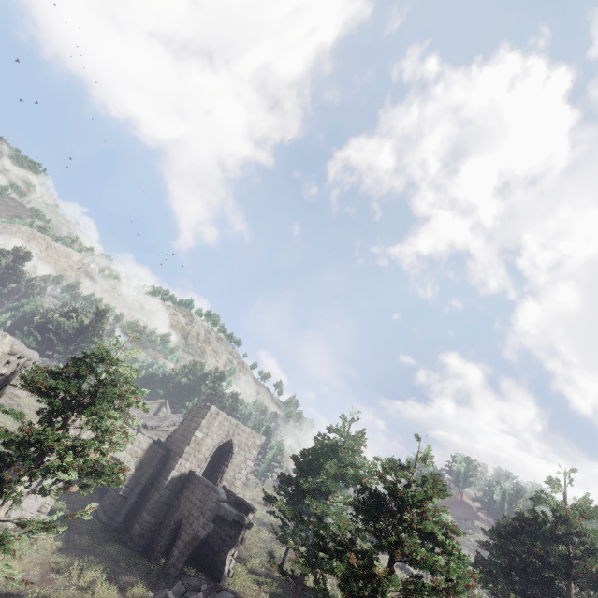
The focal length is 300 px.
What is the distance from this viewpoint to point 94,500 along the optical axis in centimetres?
2512

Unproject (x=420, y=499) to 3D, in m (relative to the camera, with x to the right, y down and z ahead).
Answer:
(3.82, 6.31, 9.34)

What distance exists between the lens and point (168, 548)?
2072cm

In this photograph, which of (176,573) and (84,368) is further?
(176,573)

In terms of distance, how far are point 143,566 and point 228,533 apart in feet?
16.6

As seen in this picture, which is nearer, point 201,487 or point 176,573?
point 176,573

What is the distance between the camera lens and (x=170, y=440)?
25.9 metres

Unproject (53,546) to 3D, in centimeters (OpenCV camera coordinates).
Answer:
(-1322, 1340, 1614)

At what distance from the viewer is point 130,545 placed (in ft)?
63.9

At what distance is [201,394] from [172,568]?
40.0 m

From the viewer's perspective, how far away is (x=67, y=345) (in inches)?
1732

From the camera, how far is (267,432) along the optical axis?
7011 cm

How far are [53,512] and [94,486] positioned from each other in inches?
511

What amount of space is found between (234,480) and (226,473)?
0.97m

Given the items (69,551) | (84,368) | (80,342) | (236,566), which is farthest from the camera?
(80,342)

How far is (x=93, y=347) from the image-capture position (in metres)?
45.2

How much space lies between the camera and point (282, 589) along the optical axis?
63.4 feet

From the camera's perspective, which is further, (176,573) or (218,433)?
(218,433)

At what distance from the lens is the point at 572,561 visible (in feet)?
39.1

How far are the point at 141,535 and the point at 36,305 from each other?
5557 centimetres

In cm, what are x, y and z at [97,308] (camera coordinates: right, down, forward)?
(-3057, 159, 4568)

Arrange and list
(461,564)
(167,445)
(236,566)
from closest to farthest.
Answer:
1. (461,564)
2. (236,566)
3. (167,445)

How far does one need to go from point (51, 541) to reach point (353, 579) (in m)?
18.5
